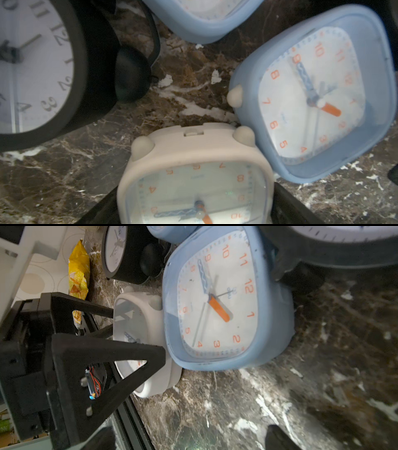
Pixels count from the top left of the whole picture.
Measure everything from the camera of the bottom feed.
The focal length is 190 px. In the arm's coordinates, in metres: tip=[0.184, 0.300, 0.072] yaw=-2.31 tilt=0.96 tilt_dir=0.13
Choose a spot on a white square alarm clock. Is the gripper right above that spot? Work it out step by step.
White square alarm clock: pixel (140, 322)
Going straight down, the gripper lands at: (257, 408)
Offset right in the picture ~ -0.087 m
Offset up in the picture ~ 0.061 m
Picture right, in the arm's axes = (cos(yaw), sin(yaw)) = (cos(-2.31), sin(-2.31)) = (-0.674, -0.739)
Picture up, in the arm's axes = (-sin(yaw), cos(yaw)) = (0.739, -0.674)
Move = offset right * picture right + offset up * picture up = -0.087 * (-0.674, -0.739) + 0.061 * (0.739, -0.674) = (0.104, 0.023) m
Goal = tip + move = (0.184, 0.300) + (0.104, 0.023) = (0.288, 0.323) m
Distance to move = sqrt(0.104**2 + 0.023**2) = 0.107 m
Lined up (within 0.02 m)? 0.107 >= 0.02, so no
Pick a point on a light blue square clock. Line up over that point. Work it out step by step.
Light blue square clock: pixel (218, 295)
Going straight down, the gripper lands at: (257, 408)
Offset right in the picture ~ -0.010 m
Offset up in the picture ~ 0.073 m
Picture right, in the arm's axes = (cos(yaw), sin(yaw)) = (cos(-2.31), sin(-2.31)) = (-0.674, -0.739)
Picture up, in the arm's axes = (-sin(yaw), cos(yaw)) = (0.739, -0.674)
Move = offset right * picture right + offset up * picture up = -0.010 * (-0.674, -0.739) + 0.073 * (0.739, -0.674) = (0.061, -0.042) m
Goal = tip + move = (0.184, 0.300) + (0.061, -0.042) = (0.245, 0.258) m
Distance to move = sqrt(0.061**2 + (-0.042)**2) = 0.074 m
Already lined up (within 0.02 m)? 0.074 >= 0.02, so no
